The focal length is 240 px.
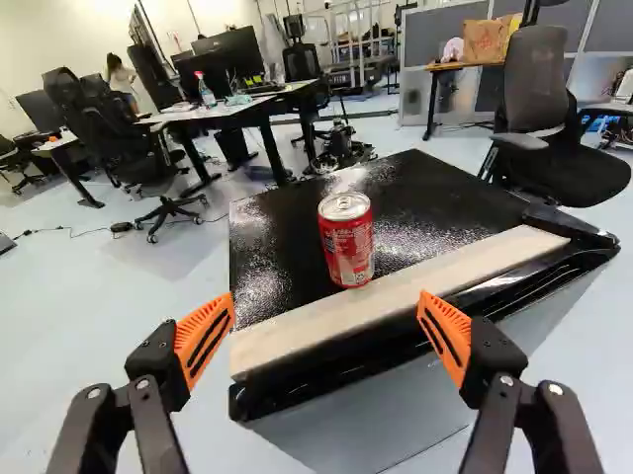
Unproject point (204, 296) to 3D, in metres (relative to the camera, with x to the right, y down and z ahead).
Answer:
(-0.723, 0.300, 1.402)

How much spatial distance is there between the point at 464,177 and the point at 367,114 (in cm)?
418.4

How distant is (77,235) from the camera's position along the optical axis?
2.338 meters

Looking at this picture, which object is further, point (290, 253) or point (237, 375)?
point (290, 253)

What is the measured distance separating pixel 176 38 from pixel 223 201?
17.164 feet

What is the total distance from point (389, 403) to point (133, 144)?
2034 millimetres

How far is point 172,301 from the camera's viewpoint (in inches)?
55.63

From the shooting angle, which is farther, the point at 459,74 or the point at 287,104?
the point at 459,74

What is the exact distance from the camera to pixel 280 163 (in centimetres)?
214.6

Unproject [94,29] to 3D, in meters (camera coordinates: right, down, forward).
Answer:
(-4.163, -3.917, 3.988)

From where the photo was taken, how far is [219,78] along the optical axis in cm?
180.9

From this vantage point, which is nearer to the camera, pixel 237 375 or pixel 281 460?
pixel 237 375

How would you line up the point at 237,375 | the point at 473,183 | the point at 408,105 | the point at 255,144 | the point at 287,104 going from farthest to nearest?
the point at 255,144 > the point at 408,105 > the point at 287,104 > the point at 473,183 > the point at 237,375

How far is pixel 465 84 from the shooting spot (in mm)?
2751

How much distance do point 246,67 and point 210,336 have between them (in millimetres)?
2323

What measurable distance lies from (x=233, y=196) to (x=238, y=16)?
587.9 cm

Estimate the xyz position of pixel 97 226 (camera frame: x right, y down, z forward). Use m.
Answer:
(-2.370, -0.206, 2.411)

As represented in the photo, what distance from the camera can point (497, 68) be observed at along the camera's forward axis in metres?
2.543

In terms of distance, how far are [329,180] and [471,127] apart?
325.3cm

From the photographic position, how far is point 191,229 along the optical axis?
2.031m

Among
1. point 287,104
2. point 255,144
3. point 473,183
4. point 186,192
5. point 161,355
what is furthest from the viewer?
point 255,144

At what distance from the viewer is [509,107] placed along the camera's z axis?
105.6cm

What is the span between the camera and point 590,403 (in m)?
0.754
